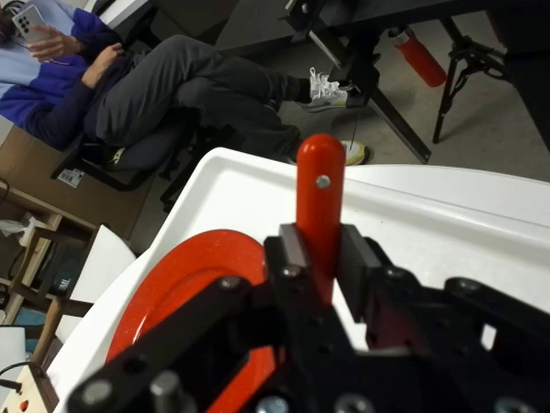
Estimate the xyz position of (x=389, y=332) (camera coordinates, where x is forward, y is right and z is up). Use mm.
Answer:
(113, 30, -33)

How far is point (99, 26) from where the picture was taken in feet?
4.498

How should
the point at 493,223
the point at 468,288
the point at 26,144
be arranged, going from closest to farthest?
the point at 468,288 < the point at 493,223 < the point at 26,144

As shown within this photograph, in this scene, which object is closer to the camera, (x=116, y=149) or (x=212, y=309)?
(x=212, y=309)

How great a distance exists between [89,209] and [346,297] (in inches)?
75.90

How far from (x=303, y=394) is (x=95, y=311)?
0.560 m

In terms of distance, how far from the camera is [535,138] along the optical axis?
1.125m

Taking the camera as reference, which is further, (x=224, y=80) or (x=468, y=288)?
(x=224, y=80)

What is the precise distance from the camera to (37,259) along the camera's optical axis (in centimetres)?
145.7

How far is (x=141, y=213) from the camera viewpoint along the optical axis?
205.5 centimetres

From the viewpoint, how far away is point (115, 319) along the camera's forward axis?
0.474 m

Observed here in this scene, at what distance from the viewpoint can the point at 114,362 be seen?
8.7 centimetres

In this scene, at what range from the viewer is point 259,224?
16.73 inches

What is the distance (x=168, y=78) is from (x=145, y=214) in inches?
40.39

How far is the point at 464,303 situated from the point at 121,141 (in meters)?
1.339

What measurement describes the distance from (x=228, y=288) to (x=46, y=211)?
1.810 meters

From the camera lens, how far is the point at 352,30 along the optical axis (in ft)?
1.208

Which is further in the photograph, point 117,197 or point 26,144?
point 117,197

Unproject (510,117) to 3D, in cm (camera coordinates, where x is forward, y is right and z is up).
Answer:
(119.2, 62.8, 24.0)

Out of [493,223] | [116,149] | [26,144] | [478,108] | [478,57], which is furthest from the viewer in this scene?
[26,144]

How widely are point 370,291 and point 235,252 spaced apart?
0.277 m

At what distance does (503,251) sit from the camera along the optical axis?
269 millimetres

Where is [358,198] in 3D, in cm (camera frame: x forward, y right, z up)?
(34.2, 6.6, 0.6)
